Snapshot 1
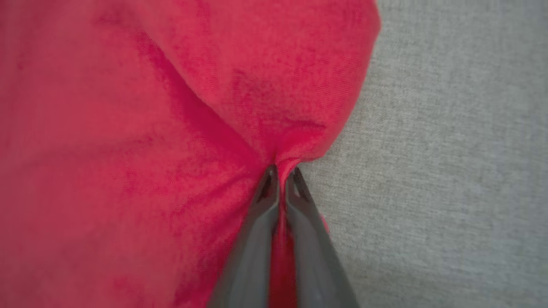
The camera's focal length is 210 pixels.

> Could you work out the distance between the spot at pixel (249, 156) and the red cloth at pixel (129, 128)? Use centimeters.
Around 6 cm
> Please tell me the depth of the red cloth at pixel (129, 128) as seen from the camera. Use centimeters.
Around 10 cm
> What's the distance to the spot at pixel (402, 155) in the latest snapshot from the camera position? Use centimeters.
Around 9 cm
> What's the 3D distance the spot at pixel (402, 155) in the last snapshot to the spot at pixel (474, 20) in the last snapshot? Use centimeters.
Around 8 cm
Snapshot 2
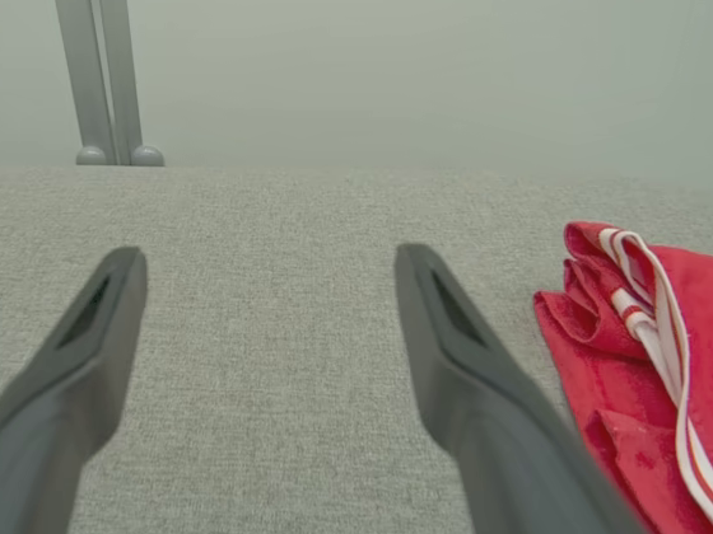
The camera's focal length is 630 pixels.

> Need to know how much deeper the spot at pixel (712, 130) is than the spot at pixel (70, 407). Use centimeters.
Around 74 cm
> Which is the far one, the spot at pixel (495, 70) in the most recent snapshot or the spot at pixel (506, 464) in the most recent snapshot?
The spot at pixel (495, 70) in the most recent snapshot
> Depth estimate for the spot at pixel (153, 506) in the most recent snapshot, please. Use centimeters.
Around 22 cm
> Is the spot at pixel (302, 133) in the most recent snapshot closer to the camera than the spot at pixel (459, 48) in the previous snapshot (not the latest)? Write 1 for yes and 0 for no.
0
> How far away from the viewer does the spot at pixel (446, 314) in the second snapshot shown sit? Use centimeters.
Around 10 cm
